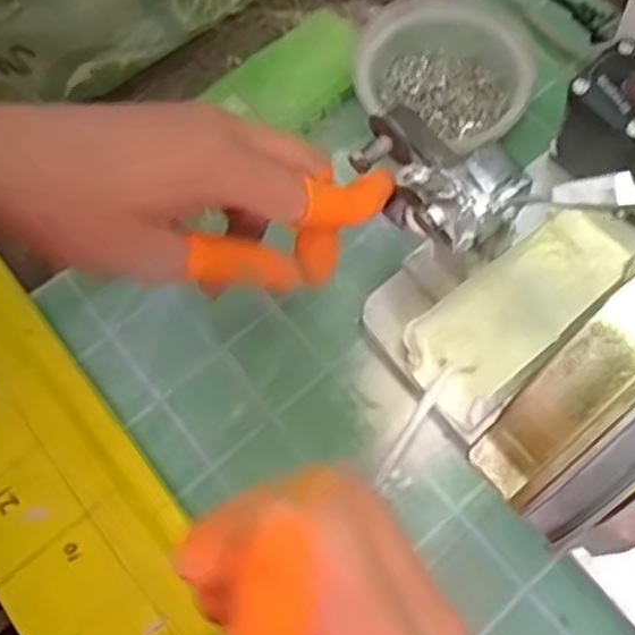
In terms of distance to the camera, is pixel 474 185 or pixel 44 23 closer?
pixel 474 185

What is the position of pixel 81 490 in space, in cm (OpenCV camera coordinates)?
(-11.0, 8.0, 37.9)

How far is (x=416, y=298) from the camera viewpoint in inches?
15.20

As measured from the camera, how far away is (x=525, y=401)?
0.721ft

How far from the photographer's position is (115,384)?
0.413m

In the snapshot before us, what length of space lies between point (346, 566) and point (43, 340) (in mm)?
269

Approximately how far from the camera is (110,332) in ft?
1.415

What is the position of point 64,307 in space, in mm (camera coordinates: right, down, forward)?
(-141, -7, 447)

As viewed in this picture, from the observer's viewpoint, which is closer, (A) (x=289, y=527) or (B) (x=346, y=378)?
(A) (x=289, y=527)

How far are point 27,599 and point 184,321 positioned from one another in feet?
0.485

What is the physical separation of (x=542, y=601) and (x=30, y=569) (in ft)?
0.768

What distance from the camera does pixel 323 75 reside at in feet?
1.464

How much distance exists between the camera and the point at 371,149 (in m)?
0.299

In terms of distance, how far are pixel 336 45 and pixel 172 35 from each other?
0.340 feet

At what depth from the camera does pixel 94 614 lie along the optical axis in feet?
1.183

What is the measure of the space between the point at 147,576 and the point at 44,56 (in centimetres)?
28.3

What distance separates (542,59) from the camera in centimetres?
46.1

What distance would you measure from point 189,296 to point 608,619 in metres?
0.263

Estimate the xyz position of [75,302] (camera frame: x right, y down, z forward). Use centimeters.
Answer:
(-13.5, -1.0, 44.6)

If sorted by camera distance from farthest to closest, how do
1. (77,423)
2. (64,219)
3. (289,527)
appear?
(77,423) → (64,219) → (289,527)

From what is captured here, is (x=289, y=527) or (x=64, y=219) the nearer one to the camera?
(x=289, y=527)

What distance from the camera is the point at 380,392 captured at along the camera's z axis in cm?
40.1

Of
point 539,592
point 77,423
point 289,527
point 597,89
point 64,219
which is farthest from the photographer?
point 77,423
